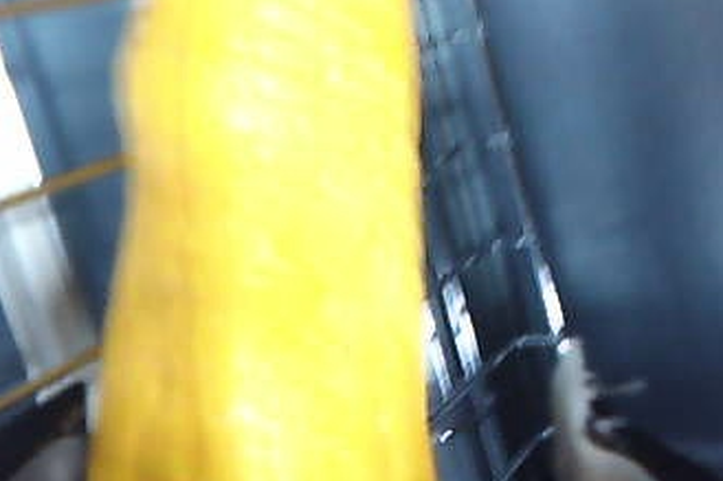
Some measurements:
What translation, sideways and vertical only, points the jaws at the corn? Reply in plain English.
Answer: Needs 0.8 centimeters to the left and 1.9 centimeters up to point at the corn.
